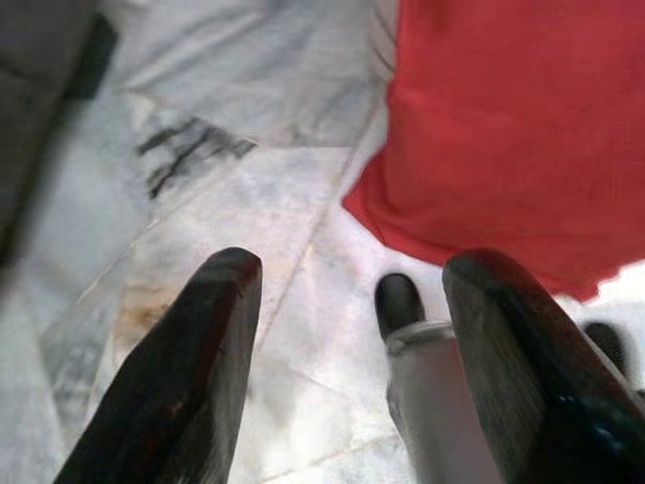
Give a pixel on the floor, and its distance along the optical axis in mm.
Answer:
[302, 261], 639 mm

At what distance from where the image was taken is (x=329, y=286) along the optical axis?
63.2 centimetres

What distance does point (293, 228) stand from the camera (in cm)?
64.3

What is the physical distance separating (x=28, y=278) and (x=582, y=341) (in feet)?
2.880

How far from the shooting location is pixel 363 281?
0.625m

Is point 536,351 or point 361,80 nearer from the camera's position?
point 536,351

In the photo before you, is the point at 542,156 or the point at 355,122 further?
the point at 355,122

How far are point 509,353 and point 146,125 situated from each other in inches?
29.18

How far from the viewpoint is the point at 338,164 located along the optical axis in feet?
2.085

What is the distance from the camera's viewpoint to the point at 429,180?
416 millimetres

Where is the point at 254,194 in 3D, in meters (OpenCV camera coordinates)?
(-0.114, -0.080, 0.655)

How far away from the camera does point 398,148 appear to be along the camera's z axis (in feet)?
1.338

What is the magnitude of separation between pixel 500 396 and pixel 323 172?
583 millimetres

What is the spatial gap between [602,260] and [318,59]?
0.484m

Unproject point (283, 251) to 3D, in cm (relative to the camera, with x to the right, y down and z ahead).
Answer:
(-6.6, 1.2, 64.4)

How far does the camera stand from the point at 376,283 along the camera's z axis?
2.039 ft

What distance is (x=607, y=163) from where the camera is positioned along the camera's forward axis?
1.061 ft

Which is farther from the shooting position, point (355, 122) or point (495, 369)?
point (355, 122)
